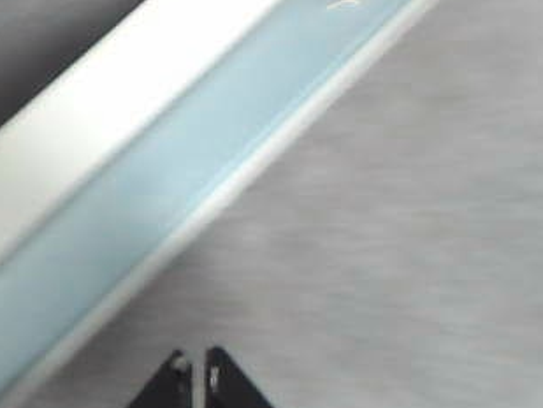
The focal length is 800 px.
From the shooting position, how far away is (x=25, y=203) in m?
0.156

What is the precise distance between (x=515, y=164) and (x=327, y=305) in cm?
6.7

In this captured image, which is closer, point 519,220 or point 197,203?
point 197,203

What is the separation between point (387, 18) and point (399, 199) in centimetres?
5.5

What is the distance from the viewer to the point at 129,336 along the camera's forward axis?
0.643ft

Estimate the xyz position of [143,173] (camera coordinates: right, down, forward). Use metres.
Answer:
(-0.026, -0.006, 0.162)

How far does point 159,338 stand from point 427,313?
0.070 m

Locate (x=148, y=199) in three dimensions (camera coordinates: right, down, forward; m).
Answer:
(-0.025, -0.001, 0.160)

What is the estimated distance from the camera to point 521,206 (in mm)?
225

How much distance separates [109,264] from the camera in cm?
15.5

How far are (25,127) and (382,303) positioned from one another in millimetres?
103

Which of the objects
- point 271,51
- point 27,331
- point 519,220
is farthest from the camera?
point 519,220

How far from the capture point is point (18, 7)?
20.5 cm

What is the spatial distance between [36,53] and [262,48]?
0.219 feet

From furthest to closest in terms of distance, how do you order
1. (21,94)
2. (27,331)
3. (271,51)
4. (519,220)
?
(519,220)
(21,94)
(271,51)
(27,331)

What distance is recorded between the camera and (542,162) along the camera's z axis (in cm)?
22.9

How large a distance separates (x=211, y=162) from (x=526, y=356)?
0.106 meters

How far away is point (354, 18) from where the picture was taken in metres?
0.180

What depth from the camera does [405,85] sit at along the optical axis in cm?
22.5

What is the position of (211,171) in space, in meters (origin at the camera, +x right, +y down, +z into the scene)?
(-0.012, -0.007, 0.164)

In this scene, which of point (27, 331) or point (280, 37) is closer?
point (27, 331)

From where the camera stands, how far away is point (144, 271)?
157mm

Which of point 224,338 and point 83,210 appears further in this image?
point 224,338
